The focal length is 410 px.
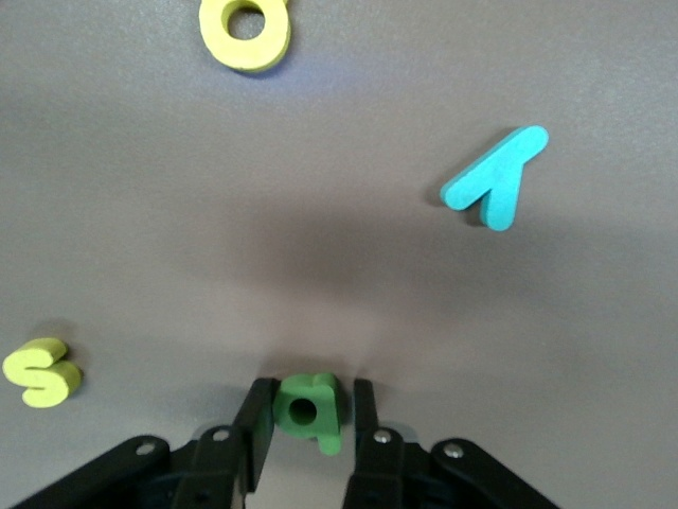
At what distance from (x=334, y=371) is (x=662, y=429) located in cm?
13.3

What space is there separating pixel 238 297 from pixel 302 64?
0.080m

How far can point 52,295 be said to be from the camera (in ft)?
0.477

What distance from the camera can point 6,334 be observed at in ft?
0.492

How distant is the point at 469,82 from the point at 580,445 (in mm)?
147

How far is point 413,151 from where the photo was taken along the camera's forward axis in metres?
0.130

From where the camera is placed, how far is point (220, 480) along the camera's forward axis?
93 millimetres

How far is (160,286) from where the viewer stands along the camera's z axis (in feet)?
0.473

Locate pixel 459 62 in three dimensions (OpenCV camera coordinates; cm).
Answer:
(3.5, -5.8, 12.2)

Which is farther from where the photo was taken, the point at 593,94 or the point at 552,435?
the point at 552,435

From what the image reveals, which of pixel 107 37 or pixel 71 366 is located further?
pixel 71 366

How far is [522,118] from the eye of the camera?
0.416ft

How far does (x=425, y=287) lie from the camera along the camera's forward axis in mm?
144

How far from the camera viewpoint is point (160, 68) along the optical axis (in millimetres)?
123

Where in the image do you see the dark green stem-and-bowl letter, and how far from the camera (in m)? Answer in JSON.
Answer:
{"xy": [306, 411], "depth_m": 0.156}

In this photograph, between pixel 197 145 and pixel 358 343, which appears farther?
pixel 358 343

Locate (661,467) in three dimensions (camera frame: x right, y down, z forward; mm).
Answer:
(131, 86, 167)

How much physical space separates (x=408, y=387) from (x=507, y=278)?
55 millimetres
